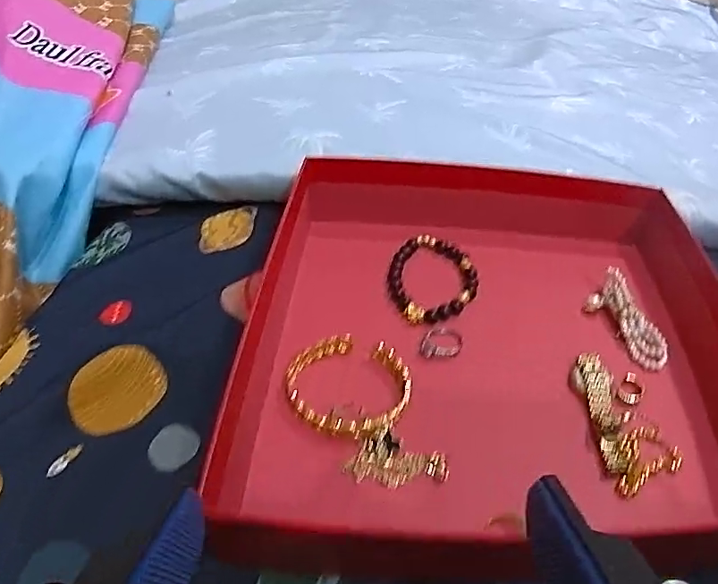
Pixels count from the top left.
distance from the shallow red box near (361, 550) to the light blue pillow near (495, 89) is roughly 17 inches
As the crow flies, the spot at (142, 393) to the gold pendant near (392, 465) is 5 inches.
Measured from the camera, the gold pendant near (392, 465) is 9 inches away.
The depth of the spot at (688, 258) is 11 inches.
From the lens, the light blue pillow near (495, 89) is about 19 inches away.
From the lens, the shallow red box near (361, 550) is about 7 inches away.
